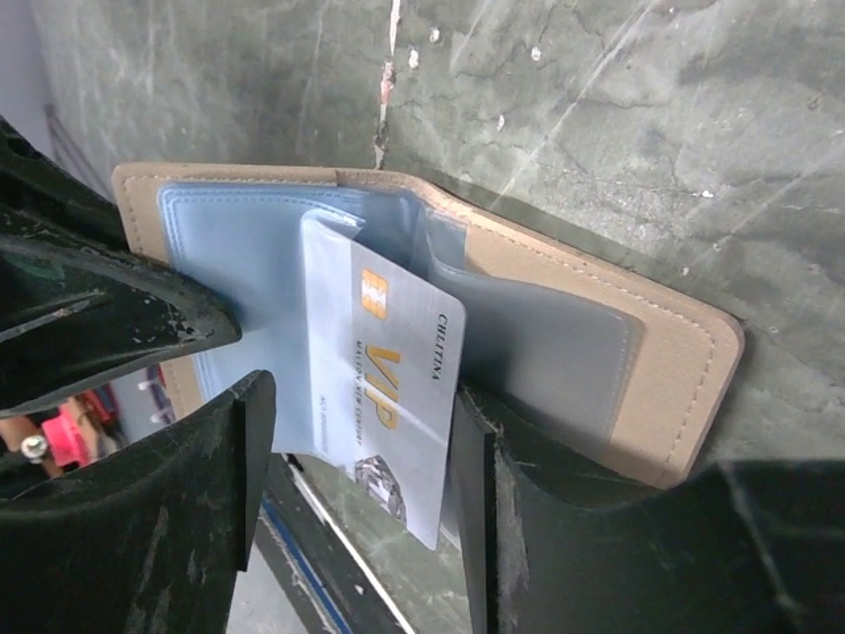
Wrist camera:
**Question:** What left-right shift would put the TCP in line with the card holder at pixel (681, 344)? Tell me briefly.
**Answer:** About 0.06 m to the right, I think.

